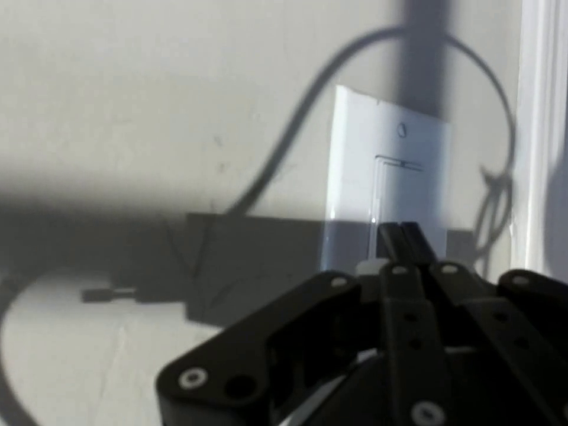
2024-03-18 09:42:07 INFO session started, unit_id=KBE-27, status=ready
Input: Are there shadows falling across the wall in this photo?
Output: Yes, there are
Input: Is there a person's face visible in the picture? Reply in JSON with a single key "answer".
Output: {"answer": "no"}
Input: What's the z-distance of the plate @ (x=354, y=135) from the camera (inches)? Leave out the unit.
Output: 7.5
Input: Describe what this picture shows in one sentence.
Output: A black gripper is held in front of a white light switch on a pale wall, with dark shadows, including a looping cable-like one, cast across it.
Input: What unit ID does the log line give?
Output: KBE-27
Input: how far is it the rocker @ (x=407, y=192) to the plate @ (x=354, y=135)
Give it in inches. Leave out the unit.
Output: 1.6
